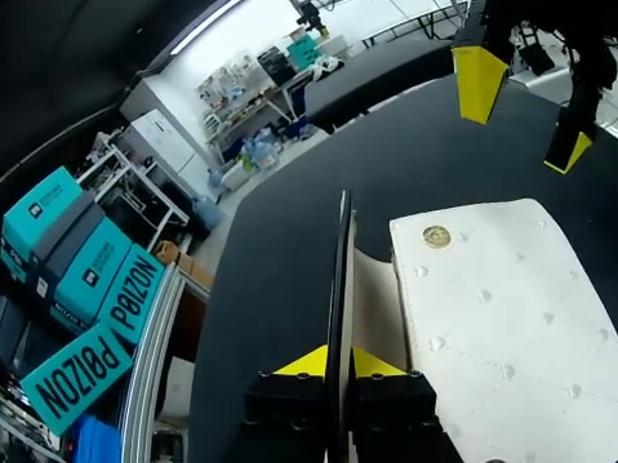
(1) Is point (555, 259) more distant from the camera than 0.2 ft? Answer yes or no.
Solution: Yes
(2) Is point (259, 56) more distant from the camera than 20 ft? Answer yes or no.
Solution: No
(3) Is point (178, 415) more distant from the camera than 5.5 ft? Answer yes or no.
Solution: No
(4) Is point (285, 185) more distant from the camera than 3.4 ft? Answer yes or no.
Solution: No
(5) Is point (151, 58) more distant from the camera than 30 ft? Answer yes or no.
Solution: No
